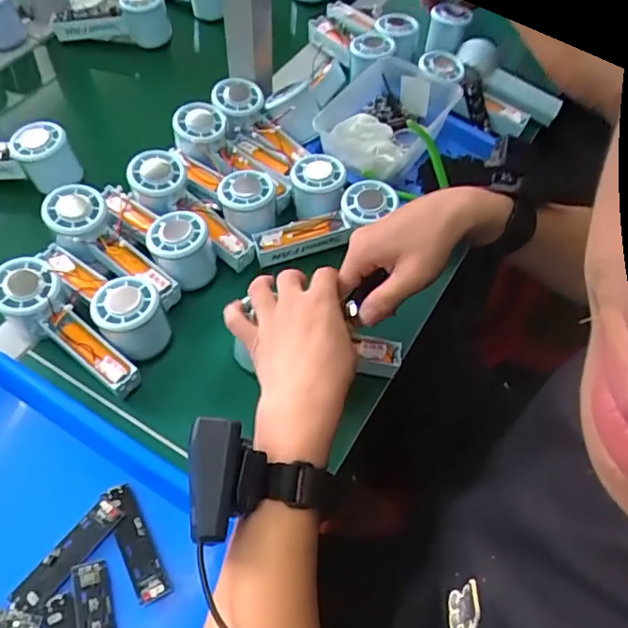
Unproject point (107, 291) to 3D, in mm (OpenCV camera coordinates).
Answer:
(-183, -20, 500)

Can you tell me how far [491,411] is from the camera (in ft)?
2.126

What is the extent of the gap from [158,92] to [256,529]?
0.768 meters

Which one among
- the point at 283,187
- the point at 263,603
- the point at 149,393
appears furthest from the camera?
the point at 283,187

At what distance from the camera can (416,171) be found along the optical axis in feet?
2.136

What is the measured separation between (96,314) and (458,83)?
0.485 meters

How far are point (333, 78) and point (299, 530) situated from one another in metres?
0.551

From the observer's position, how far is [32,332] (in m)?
0.522

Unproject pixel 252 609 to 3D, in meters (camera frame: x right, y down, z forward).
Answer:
(-0.034, 0.164, 0.313)

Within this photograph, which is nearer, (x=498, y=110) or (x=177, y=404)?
(x=177, y=404)

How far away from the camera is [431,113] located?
0.669 m

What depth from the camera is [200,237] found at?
524mm

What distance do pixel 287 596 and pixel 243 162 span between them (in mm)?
409

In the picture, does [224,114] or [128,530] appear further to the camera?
[224,114]

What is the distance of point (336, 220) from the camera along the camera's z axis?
22.52 inches

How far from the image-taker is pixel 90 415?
471 mm

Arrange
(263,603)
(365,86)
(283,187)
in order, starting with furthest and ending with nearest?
(365,86)
(283,187)
(263,603)

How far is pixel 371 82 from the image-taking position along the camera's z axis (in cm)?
66.6

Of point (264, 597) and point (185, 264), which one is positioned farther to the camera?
point (185, 264)

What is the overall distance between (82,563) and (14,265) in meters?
0.260

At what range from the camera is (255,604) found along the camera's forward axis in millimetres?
314

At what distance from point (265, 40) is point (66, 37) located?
30.6 centimetres

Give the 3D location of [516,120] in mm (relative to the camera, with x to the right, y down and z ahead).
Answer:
(243, -232, 676)
